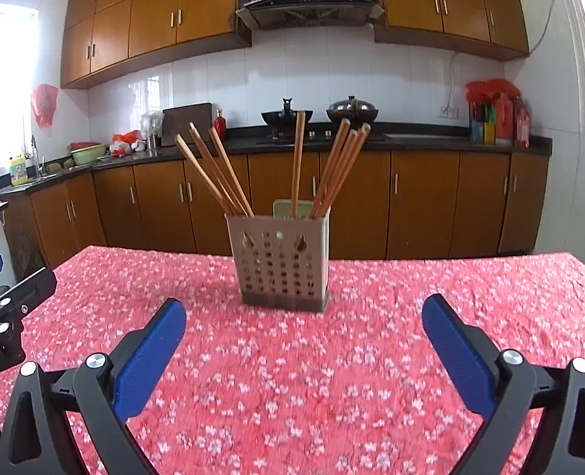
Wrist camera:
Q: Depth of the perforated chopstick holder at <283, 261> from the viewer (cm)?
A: 36.3
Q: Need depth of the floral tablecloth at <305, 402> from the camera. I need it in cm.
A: 24.7
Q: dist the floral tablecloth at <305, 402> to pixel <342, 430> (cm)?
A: 4.9
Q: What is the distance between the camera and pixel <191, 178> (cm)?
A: 147.6
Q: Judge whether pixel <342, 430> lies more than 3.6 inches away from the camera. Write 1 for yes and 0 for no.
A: 1
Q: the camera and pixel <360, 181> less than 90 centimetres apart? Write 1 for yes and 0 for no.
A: 0
